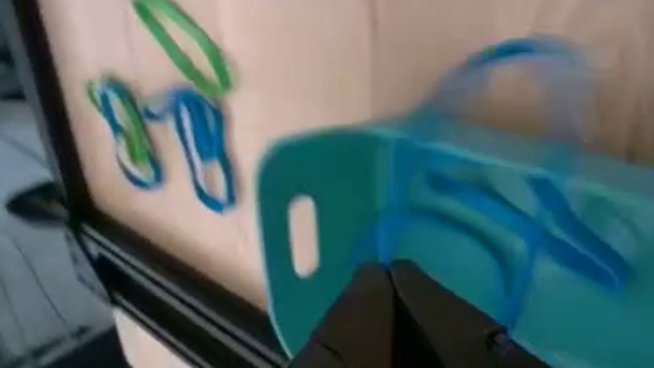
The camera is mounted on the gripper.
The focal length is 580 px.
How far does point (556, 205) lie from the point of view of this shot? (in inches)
I'd say 7.3 inches.
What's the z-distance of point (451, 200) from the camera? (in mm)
I'd estimate 215 millimeters.
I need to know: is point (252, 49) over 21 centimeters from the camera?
Yes
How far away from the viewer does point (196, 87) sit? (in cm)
Roughly 31.3 centimeters.
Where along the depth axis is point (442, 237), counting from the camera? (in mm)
Somewhere near 226 millimeters.
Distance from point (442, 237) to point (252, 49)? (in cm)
approx 12.3 centimeters
